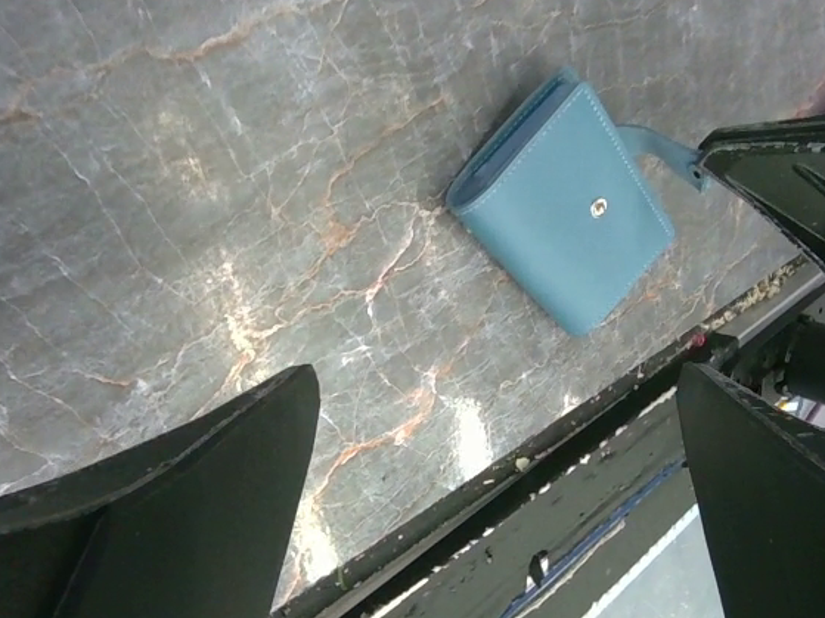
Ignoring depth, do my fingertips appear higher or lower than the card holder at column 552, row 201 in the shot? lower
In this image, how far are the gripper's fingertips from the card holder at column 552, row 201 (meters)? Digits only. 0.131
